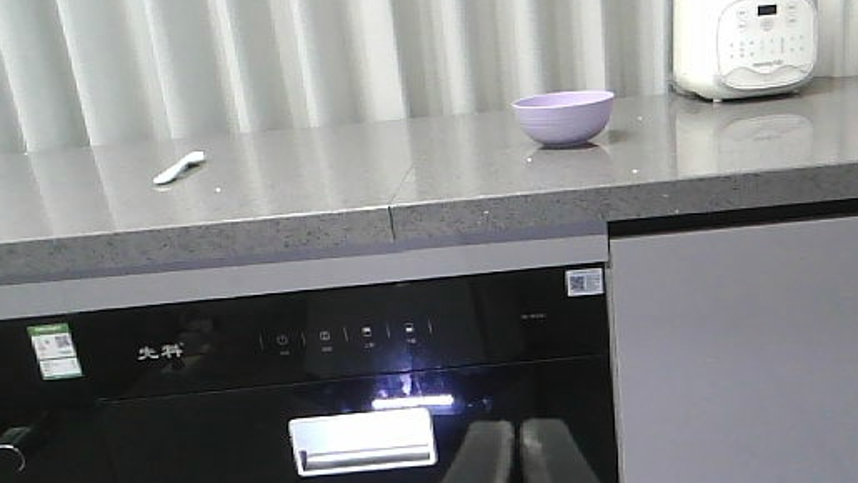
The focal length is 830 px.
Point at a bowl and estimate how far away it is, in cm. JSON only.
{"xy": [558, 119], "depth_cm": 110.8}
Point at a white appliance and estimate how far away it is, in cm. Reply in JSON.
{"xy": [743, 2], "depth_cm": 122.0}
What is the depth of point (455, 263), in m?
0.913
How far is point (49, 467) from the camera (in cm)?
98.6
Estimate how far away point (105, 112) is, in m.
1.503
